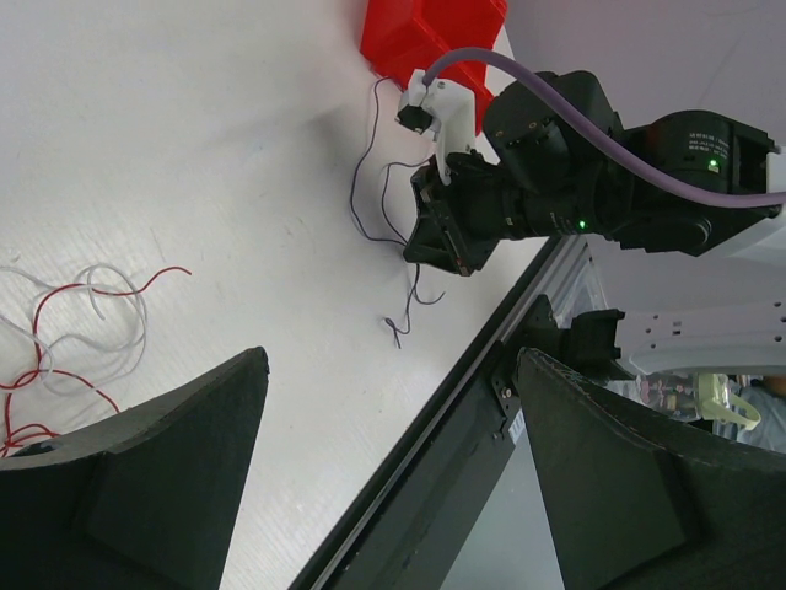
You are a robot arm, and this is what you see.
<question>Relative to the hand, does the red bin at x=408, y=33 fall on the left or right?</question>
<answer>right</answer>
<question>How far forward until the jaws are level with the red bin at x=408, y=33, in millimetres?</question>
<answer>373 mm</answer>
